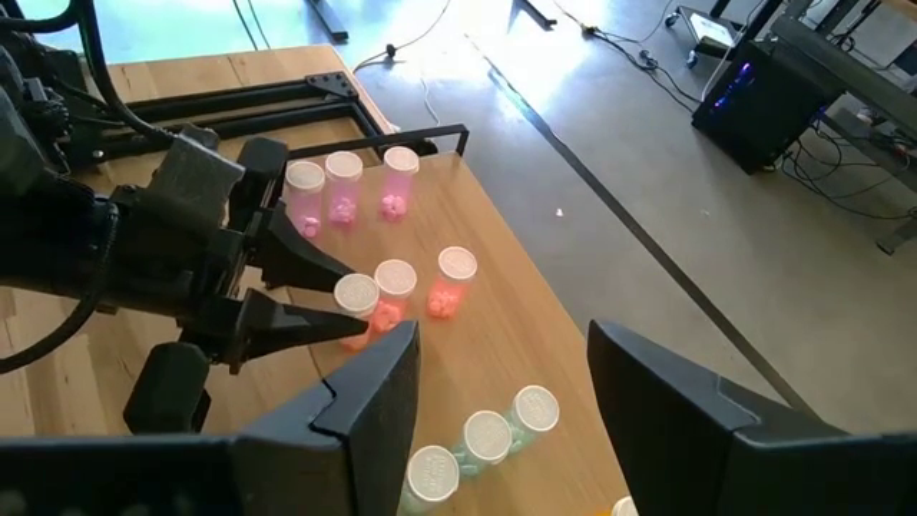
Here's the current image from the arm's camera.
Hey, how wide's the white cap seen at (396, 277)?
2.6 centimetres
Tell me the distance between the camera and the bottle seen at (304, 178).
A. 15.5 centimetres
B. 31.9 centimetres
B
